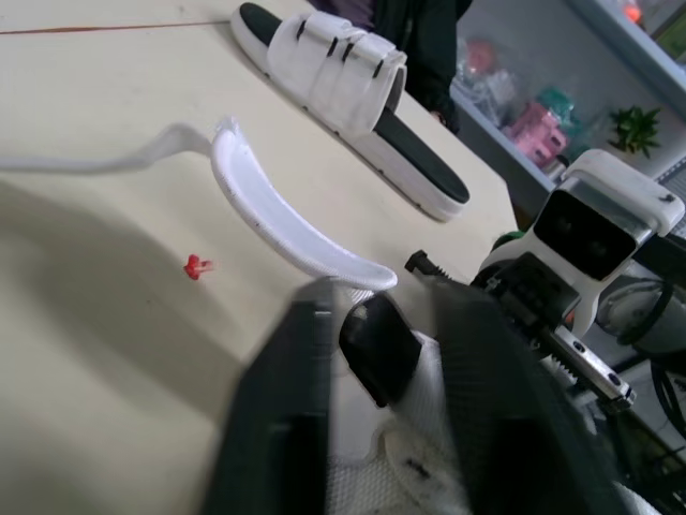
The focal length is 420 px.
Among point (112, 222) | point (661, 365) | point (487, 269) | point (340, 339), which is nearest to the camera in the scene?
point (340, 339)

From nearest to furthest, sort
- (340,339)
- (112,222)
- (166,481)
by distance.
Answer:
(340,339) < (166,481) < (112,222)

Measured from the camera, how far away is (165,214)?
0.189 m

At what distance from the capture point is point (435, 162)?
416mm

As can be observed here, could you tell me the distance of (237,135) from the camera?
0.449 ft

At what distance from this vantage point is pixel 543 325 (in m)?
0.200

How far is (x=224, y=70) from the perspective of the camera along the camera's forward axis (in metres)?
0.328

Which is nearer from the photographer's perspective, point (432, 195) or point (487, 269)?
point (487, 269)

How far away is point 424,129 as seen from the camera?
0.595 meters

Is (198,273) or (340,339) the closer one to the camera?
(340,339)

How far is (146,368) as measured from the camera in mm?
139

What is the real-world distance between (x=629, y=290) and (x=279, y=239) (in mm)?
247

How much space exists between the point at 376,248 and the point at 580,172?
140mm

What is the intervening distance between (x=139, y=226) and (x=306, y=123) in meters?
0.209

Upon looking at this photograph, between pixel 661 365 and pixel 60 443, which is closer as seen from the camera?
pixel 60 443

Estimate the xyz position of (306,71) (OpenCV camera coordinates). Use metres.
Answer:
(-0.031, -0.151, 0.342)

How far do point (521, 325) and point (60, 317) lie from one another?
0.617ft

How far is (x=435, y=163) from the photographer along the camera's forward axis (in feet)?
1.356

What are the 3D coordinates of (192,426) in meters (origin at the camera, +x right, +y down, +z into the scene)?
(-0.049, 0.055, 0.136)

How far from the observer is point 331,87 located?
1.136 ft

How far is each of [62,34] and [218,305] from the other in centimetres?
18.6

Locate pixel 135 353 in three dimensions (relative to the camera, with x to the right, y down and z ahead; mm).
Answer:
(-70, 32, 140)

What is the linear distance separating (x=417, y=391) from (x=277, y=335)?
4.0 cm
